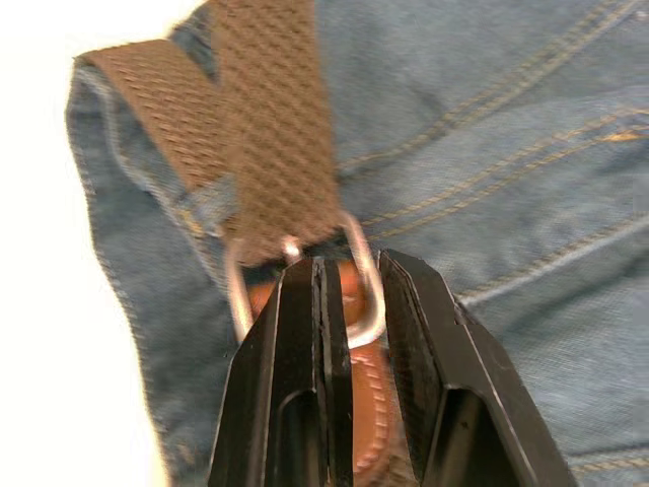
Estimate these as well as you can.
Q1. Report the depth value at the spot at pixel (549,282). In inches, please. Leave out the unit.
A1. 5.1

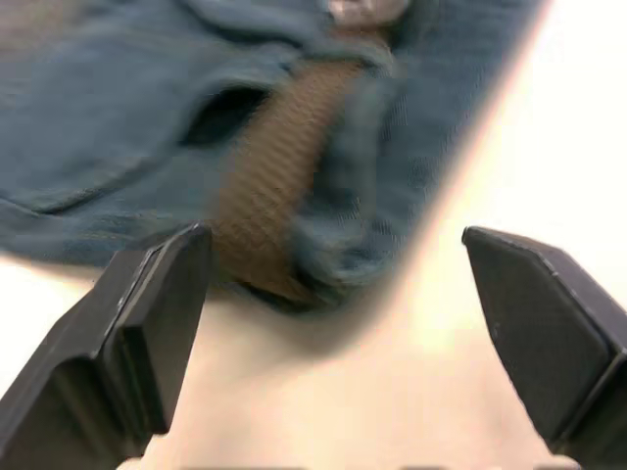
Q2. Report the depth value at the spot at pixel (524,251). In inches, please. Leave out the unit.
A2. 3.0

